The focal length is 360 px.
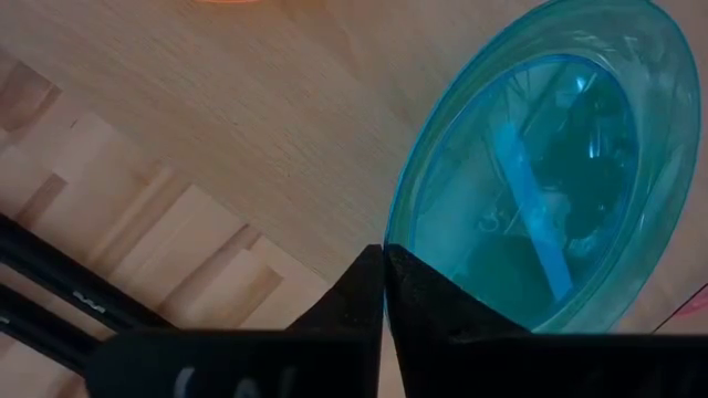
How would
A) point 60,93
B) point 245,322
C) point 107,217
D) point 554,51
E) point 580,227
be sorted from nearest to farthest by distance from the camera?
point 554,51
point 580,227
point 60,93
point 107,217
point 245,322

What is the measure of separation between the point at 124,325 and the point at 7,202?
13.3 centimetres

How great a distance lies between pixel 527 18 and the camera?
142 mm

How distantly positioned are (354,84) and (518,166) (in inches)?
3.10

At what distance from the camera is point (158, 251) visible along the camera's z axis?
306 millimetres

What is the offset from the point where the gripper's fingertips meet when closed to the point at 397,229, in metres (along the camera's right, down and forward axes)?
(0.008, -0.007, 0.048)

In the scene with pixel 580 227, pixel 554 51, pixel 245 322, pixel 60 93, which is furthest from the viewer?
pixel 245 322

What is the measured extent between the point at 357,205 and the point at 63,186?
0.26 m

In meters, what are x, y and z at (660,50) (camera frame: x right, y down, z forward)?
(0.130, -0.065, 0.152)

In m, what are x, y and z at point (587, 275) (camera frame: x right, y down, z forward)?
(0.116, 0.037, 0.178)

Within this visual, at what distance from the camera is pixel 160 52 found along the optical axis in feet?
0.44

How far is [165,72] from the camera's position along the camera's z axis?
0.446ft

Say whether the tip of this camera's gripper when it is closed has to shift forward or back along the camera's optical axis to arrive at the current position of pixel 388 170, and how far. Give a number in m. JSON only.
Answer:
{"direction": "forward", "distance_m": 0.047}

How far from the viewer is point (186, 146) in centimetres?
14.5

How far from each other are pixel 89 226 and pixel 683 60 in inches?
15.67

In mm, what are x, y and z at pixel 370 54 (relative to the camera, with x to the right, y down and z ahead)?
(5, -59, 143)

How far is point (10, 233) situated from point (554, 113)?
38.0 centimetres

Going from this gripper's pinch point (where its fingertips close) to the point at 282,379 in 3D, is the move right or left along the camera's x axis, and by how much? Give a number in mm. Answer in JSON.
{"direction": "left", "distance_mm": 17}

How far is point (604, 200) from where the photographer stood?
168mm

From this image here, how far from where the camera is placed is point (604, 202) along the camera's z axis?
0.553 ft

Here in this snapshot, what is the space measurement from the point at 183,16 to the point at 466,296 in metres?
0.14

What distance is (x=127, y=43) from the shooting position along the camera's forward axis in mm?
132

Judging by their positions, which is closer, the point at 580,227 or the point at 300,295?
the point at 580,227

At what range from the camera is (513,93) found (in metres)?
0.15

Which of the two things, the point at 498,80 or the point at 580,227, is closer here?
the point at 498,80

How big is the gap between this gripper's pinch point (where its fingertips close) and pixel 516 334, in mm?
57

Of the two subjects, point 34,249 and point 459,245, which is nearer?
point 459,245
